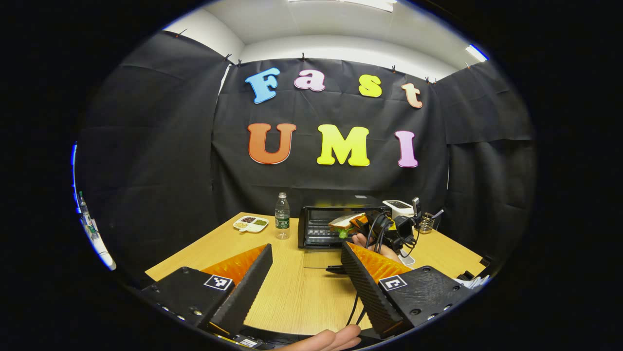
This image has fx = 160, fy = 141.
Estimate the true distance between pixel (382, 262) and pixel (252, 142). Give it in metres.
Around 0.966 m.
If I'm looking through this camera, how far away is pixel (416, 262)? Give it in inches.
About 14.2 in.
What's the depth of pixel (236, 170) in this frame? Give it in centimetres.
About 89.2 cm.
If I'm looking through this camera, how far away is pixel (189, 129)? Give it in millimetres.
About 644 mm from the camera.
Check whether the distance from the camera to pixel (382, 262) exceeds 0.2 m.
No
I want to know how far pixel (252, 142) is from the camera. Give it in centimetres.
90.1 cm from the camera.
